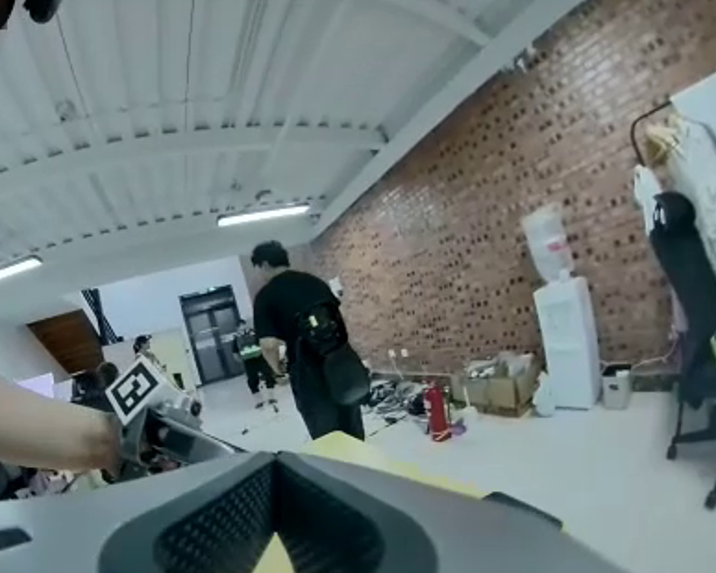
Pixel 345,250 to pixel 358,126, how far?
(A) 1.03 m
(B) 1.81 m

B

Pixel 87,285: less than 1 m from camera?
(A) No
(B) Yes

A

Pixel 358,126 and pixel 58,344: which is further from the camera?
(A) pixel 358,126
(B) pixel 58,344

B

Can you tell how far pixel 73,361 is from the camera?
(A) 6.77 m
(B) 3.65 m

B

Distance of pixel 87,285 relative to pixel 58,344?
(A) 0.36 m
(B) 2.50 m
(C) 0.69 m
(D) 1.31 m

B

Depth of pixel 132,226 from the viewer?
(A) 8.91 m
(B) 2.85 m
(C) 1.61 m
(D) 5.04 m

B

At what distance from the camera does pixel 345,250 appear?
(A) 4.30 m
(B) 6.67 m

A

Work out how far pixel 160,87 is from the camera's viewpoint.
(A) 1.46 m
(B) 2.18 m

A

